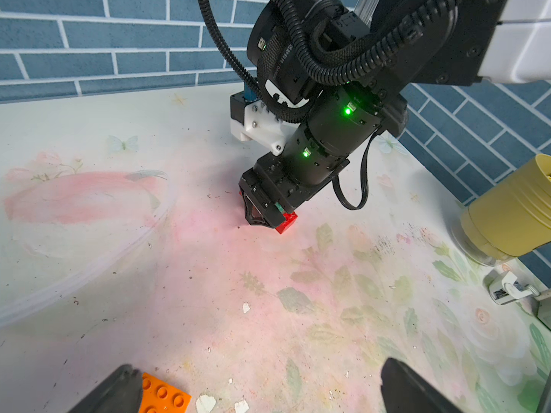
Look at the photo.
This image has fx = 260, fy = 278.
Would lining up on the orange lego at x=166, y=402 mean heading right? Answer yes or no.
no
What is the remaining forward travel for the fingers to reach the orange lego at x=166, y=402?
0.069 m
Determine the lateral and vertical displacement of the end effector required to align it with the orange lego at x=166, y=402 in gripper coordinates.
left 0.081 m, down 0.141 m
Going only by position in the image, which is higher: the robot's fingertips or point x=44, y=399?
the robot's fingertips
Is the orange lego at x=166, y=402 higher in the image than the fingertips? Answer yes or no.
no
